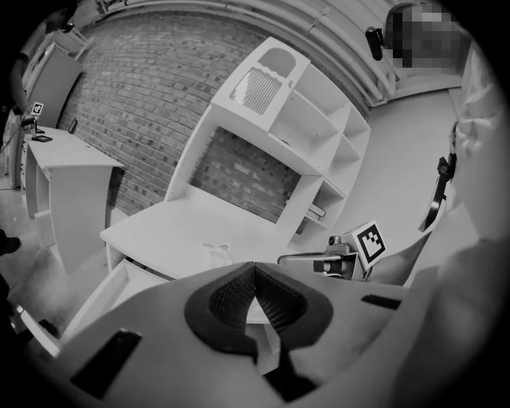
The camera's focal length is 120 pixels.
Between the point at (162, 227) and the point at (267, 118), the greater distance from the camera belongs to the point at (267, 118).
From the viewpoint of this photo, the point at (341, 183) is 79.5 cm away.
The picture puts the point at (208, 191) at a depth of 83.0 cm.
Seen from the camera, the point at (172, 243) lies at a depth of 30.4 cm.
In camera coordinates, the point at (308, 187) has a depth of 73.5 cm.
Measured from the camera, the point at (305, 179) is 80.5 cm away.
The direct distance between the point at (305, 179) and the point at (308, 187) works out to 10.1 cm.
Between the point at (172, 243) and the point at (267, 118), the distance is 63.0 cm.
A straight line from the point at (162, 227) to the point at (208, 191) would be 51.8 cm long.
